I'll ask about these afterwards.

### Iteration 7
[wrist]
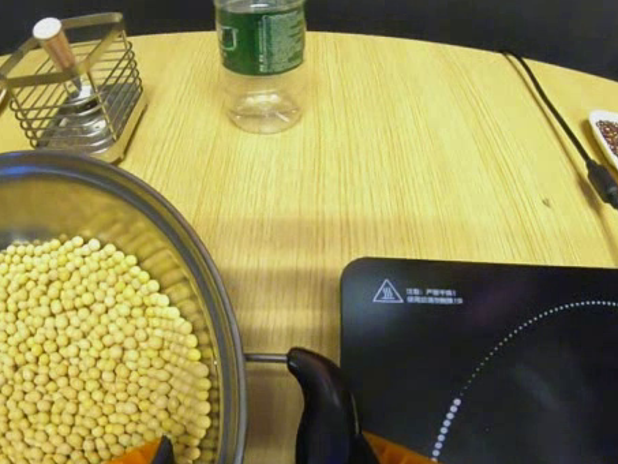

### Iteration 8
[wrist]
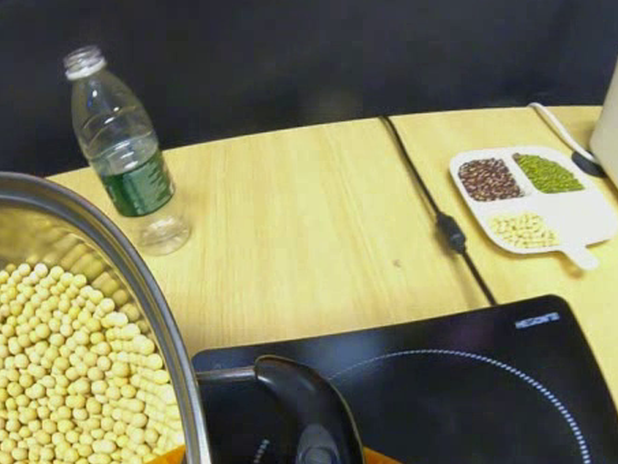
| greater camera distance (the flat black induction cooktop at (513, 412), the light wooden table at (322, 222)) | light wooden table |
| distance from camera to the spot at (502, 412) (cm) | 22 |
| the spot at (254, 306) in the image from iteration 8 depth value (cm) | 34 |
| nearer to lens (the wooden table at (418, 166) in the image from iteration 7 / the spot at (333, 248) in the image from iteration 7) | spot at (333, 248) in the image from iteration 7 |
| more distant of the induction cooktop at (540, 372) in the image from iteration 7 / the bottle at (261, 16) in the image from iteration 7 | bottle |
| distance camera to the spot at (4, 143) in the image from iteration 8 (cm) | 55 |
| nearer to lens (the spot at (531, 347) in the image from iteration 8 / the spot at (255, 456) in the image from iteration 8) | spot at (255, 456) in the image from iteration 8 |
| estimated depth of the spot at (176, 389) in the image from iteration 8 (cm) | 10 |
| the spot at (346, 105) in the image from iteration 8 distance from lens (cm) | 60 |
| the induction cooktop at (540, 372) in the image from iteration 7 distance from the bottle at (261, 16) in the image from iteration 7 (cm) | 26 |
